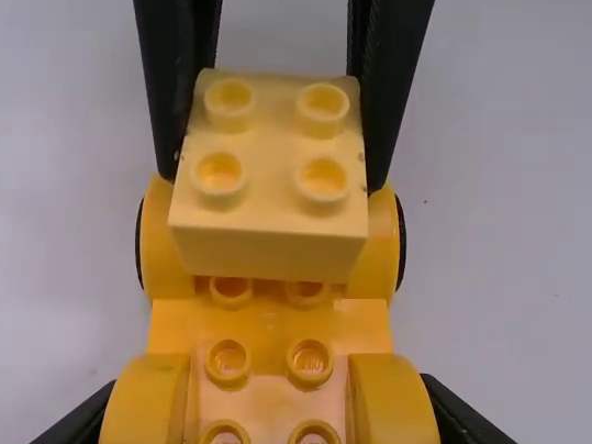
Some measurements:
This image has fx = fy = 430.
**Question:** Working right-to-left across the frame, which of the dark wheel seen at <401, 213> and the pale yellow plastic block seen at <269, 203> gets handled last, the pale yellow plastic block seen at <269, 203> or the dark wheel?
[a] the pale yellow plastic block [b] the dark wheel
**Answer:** a

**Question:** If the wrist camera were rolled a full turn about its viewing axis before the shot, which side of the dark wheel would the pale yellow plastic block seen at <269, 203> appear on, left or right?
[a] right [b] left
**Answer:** b

